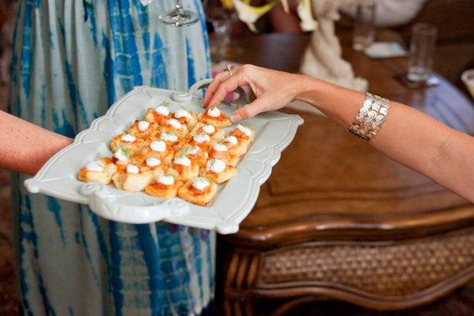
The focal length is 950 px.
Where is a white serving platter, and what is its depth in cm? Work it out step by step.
Pixel: (151, 206)
Endpoints: (25, 182), (279, 156)
Span in the image = √((279 - 25)² + (182 - 156)²) = 255 px
Actual span ≈ 35.5 cm
Depth = focal length × actual span / span in the image = 950 × 35.5 / 255 = 132.3 cm
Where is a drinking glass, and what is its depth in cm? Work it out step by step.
Pixel: (421, 52)
Endpoints: (417, 81), (425, 23)
Span in the image = √((425 - 417)² + (81 - 23)²) = 59 px
Actual span ≈ 14.1 cm
Depth = focal length × actual span / span in the image = 950 × 14.1 / 59 = 227.0 cm
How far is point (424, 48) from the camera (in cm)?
227.2
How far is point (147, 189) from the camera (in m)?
1.32
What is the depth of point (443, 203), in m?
1.86
